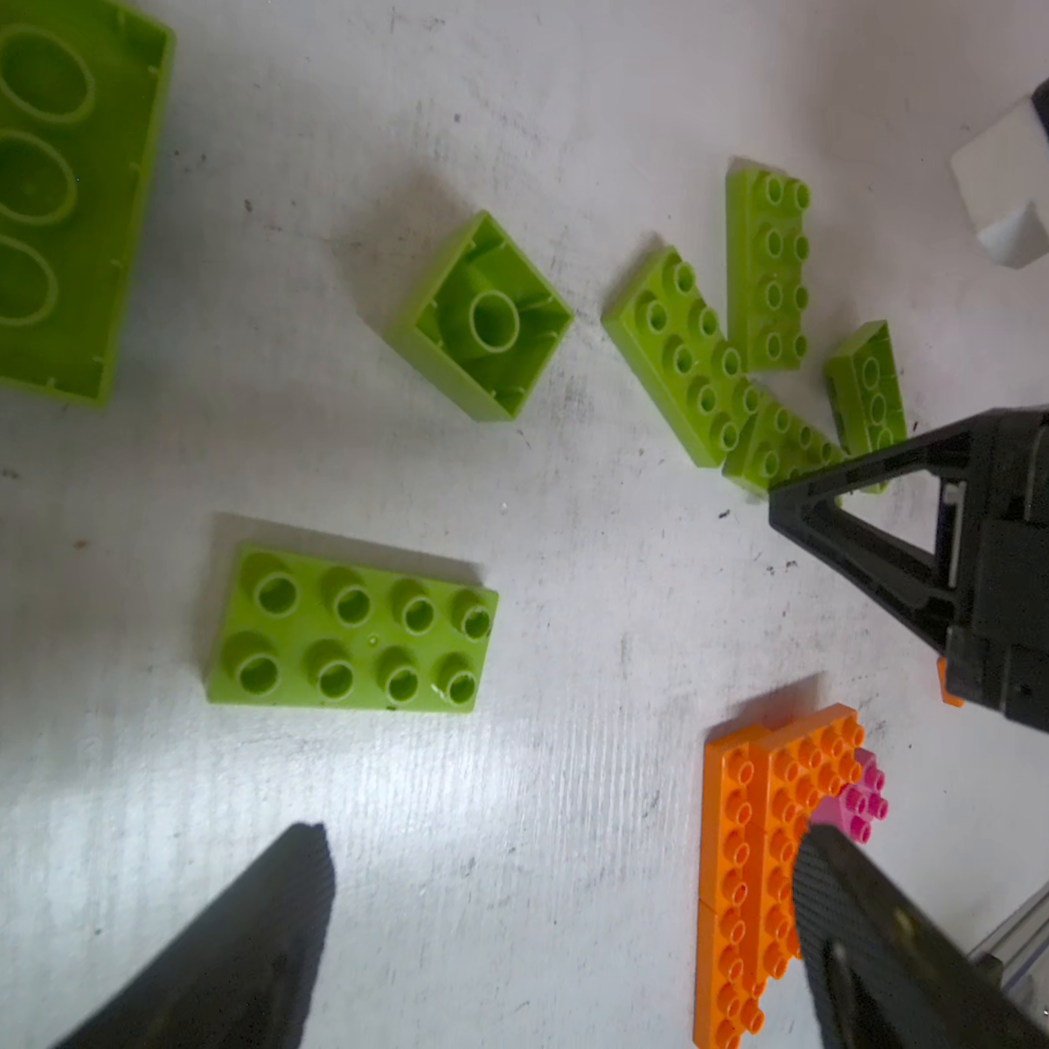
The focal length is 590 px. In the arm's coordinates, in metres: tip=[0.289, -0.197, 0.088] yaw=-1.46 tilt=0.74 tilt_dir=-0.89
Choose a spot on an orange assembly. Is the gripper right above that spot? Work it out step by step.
Orange assembly: pixel (735, 855)
Spot straight below the gripper: (408, 720)
Gap right in the picture ≈ 0.129 m
Gap up in the picture ≈ -0.083 m
Picture right, in the arm's axes = (cos(yaw), sin(yaw)) = (cos(-1.46), sin(-1.46)) = (0.111, -0.994)
Picture up, in the arm's axes = (-sin(yaw), cos(yaw)) = (0.994, 0.111)
Move = gap right × picture right + gap up × picture up = 0.129 × (0.111, -0.994) + (-0.083) × (0.994, 0.111) = (-0.068, -0.137) m
Goal = tip + move = (0.289, -0.197) + (-0.068, -0.137) = (0.221, -0.334) m
Length of the move = √((-0.068)² + (-0.137)²) = 0.153 m
Lined up (within 0.02 m)? 0.153 ≥ 0.02, so no
